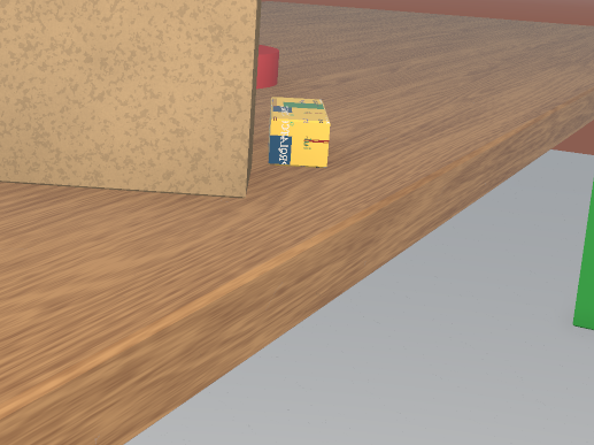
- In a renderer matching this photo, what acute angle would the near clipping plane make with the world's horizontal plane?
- 75°
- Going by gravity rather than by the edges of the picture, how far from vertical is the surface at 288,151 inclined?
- 0°
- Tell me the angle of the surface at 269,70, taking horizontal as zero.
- 90°
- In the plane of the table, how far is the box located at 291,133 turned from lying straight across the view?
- 88°
